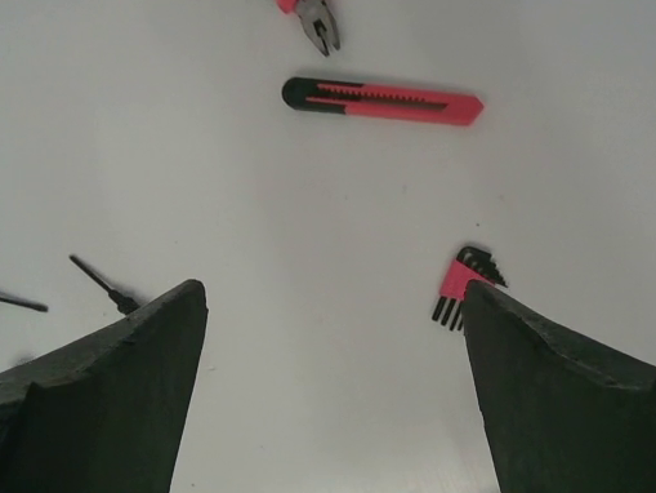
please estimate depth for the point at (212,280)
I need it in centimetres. 43.6 centimetres
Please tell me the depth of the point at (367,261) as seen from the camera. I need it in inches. 15.4 inches
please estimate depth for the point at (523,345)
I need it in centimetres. 10.1 centimetres
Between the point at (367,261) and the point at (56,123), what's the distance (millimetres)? 352 millimetres
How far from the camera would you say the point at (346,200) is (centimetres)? 40.1 centimetres
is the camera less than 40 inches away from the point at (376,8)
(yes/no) Yes
